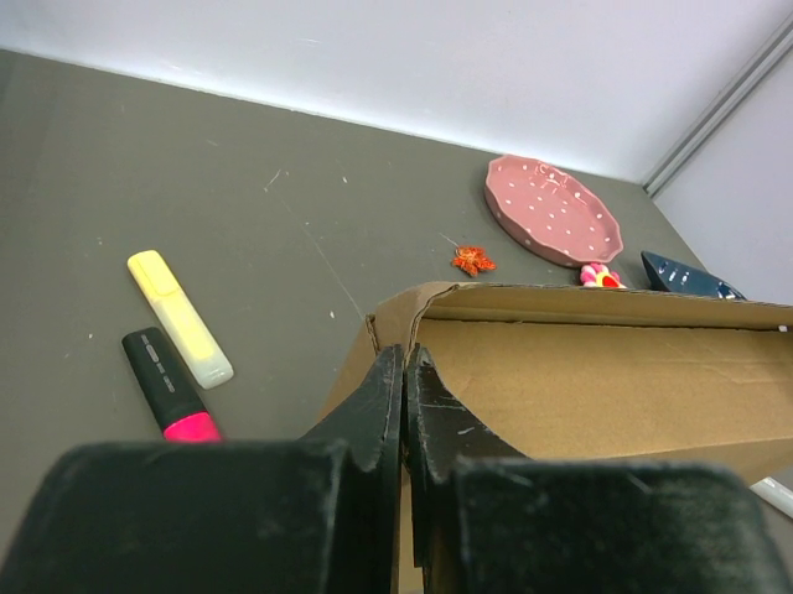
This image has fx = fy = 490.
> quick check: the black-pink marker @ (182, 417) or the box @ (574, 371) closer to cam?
The box.
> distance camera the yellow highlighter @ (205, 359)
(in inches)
12.5 inches.
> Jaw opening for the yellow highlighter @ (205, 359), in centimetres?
2.2 centimetres.
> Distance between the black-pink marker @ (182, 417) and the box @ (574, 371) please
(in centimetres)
22.2 centimetres.
